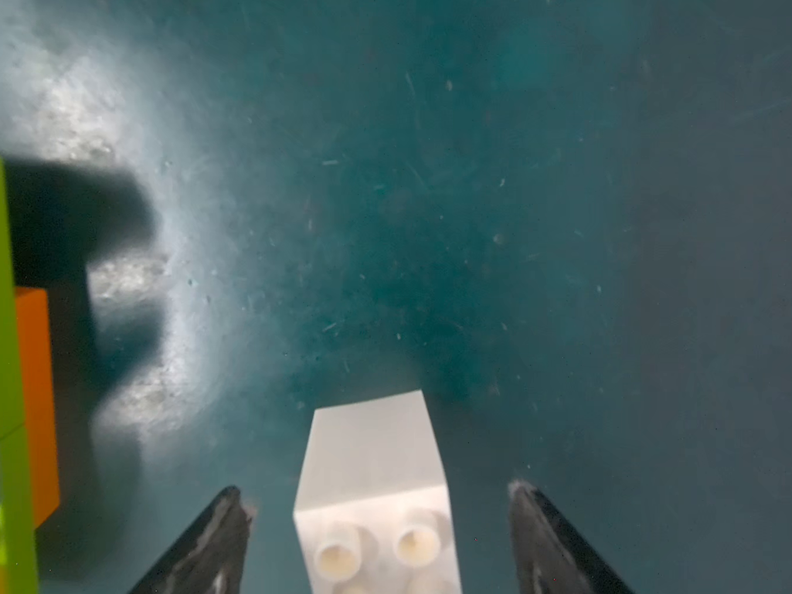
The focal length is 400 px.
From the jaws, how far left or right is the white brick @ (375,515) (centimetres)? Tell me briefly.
Best guess: 0.2 cm to the left.
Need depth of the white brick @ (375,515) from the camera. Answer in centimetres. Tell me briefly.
8.1 cm.
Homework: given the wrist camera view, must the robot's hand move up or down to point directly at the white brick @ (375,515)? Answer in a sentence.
I'd say up.
